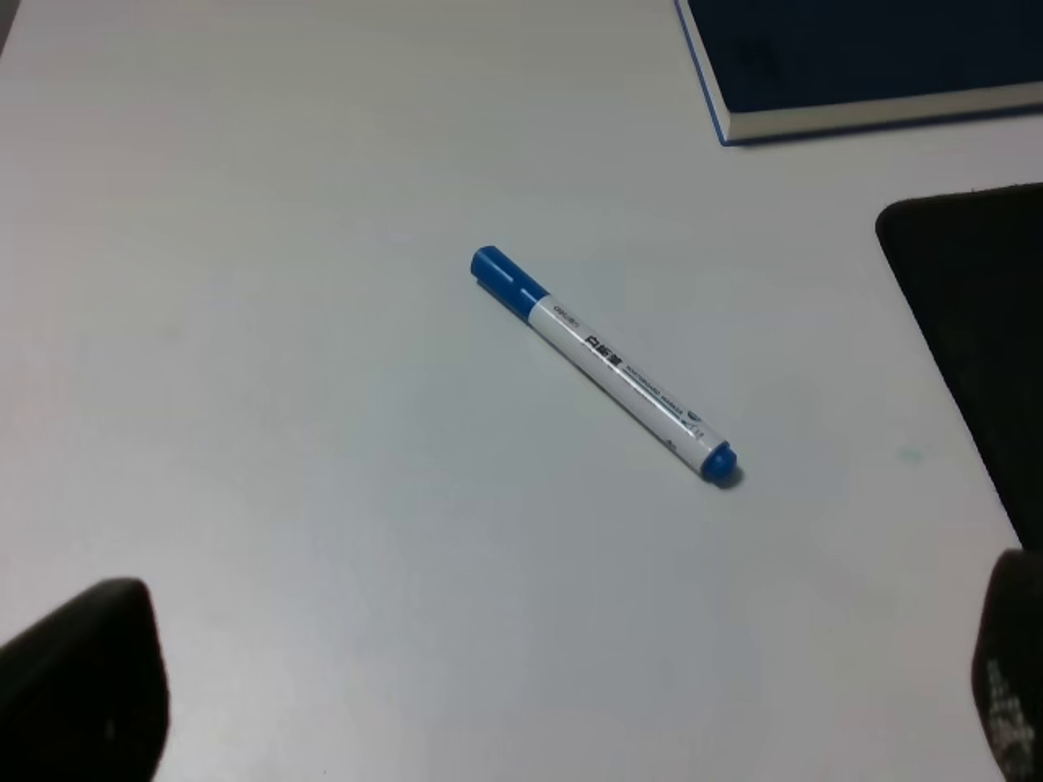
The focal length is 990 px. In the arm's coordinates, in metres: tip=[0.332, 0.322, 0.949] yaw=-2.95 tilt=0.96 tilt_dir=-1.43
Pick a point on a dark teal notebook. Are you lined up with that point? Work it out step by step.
Dark teal notebook: at (864, 56)
Spot straight below the gripper: below the picture
Error right in the picture ≈ 0.174 m
Error up in the picture ≈ 0.352 m
Picture right, in the arm's axes = (cos(yaw), sin(yaw)) = (cos(-2.95), sin(-2.95)) = (-0.982, -0.190)
Picture up, in the arm's axes = (-sin(yaw), cos(yaw)) = (0.190, -0.982)
Move = error right × picture right + error up × picture up = 0.174 × (-0.982, -0.190) + 0.352 × (0.190, -0.982) = (-0.104, -0.379) m
Goal = tip + move = (0.332, 0.322) + (-0.104, -0.379) = (0.228, -0.057) m
Length of the move = √((-0.104)² + (-0.379)²) = 0.393 m
Lined up (within 0.02 m)? 0.393 ≥ 0.02, so no
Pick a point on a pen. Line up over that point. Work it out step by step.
Pen: at (603, 364)
Spot straight below the gripper: below the picture
Error right in the picture ≈ 0.039 m
Error up in the picture ≈ 0.173 m
Picture right, in the arm's axes = (cos(yaw), sin(yaw)) = (cos(-2.95), sin(-2.95)) = (-0.982, -0.190)
Picture up, in the arm's axes = (-sin(yaw), cos(yaw)) = (0.190, -0.982)
Move = error right × picture right + error up × picture up = 0.039 × (-0.982, -0.190) + 0.173 × (0.190, -0.982) = (-0.005, -0.177) m
Goal = tip + move = (0.332, 0.322) + (-0.005, -0.177) = (0.327, 0.145) m
Length of the move = √((-0.005)² + (-0.177)²) = 0.177 m
Lined up to begin with (within 0.02 m)? 0.177 ≥ 0.02, so no
